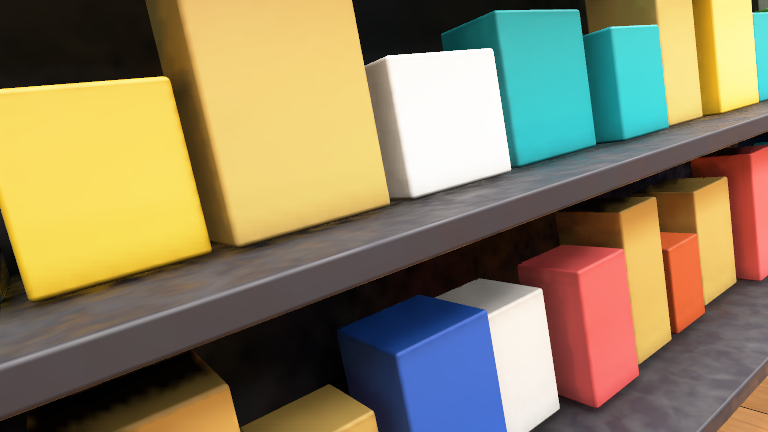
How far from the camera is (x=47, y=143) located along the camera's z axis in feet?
1.450

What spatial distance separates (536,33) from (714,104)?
59.8 cm

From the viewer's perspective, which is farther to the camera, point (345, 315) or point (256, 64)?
point (345, 315)

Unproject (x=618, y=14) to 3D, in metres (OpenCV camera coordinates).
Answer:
(0.510, -0.438, 1.074)

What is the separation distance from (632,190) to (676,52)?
0.712 metres

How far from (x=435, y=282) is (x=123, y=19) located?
0.822 meters

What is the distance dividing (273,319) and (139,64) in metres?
0.508

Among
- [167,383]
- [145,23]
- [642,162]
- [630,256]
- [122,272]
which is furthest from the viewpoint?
[630,256]

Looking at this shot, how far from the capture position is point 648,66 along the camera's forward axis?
95.7 centimetres

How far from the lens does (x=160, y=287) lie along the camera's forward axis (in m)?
0.431

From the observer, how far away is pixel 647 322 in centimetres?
106.1

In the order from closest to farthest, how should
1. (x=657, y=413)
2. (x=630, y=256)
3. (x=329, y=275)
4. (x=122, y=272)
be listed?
1. (x=329, y=275)
2. (x=122, y=272)
3. (x=657, y=413)
4. (x=630, y=256)

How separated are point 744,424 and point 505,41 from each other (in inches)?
49.21

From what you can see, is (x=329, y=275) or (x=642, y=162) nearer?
(x=329, y=275)

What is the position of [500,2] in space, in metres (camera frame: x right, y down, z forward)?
(0.307, -0.562, 1.301)

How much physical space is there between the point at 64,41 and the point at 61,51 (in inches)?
0.65

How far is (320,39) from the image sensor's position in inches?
22.62

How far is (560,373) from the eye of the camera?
3.196 ft

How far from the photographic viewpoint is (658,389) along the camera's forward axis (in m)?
0.960

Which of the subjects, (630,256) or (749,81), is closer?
(630,256)

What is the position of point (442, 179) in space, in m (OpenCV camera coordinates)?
(0.081, -0.050, 0.679)

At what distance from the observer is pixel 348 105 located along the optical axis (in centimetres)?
59.7

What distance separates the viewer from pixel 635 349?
39.20 inches
